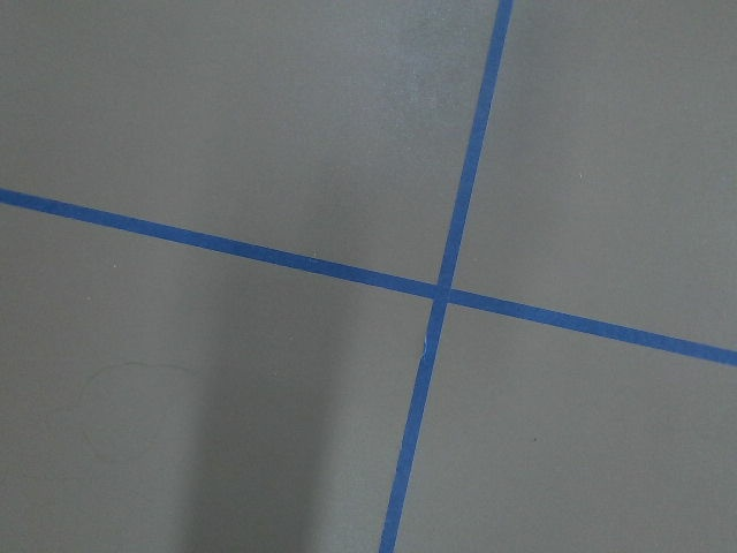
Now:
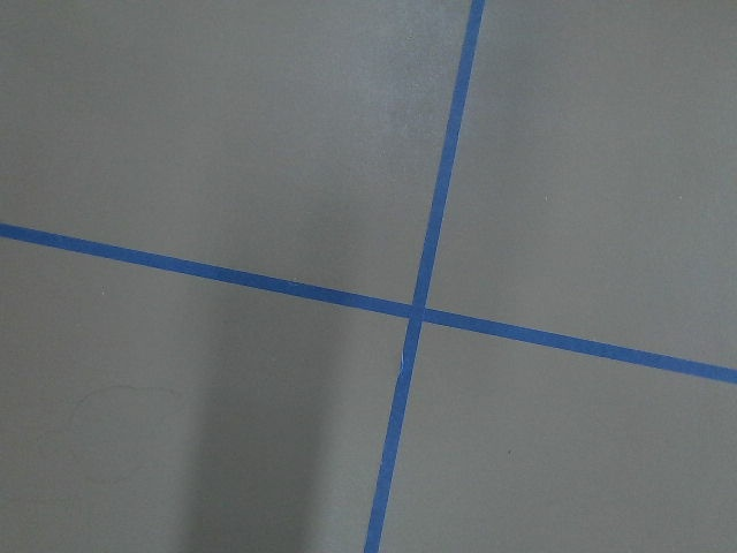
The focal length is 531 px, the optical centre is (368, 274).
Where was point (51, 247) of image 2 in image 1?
[60, 216]
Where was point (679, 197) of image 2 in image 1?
[722, 178]
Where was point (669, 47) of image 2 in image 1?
[716, 18]
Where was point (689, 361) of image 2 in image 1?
[725, 350]
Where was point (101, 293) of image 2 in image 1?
[113, 265]
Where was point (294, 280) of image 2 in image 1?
[314, 256]
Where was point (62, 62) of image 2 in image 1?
[72, 21]
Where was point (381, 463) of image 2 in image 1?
[401, 448]
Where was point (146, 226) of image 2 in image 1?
[160, 196]
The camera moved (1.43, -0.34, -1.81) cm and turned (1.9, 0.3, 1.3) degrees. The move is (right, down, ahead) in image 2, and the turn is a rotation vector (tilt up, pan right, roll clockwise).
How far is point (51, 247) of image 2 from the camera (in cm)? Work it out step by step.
In image 1: (60, 216)
Lens distortion: small
Corrected for the turn = (60, 216) rotated by (-1.9, -0.3, -1.3) degrees = (56, 241)
Parallax in y = 241 − 247 = -6 px, too small to triangulate
Depth ≈ 39.9 cm
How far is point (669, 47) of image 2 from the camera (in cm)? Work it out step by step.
In image 1: (716, 18)
Lens distortion: small
Corrected for the turn = (716, 18) rotated by (-1.9, -0.3, -1.3) degrees = (701, 33)
Parallax in x = 701 − 669 = 32 px
Pixels from centre = 701 − 368 = 333 px
Depth = (focal length × move right − pixels from centre × move ahead) / parallax = (531 × 1.43 − 333 × (-1.81)) / 32 = (759.33 − (-602.73)) / 32 = 1362.06 / 32 = 42.6 cm
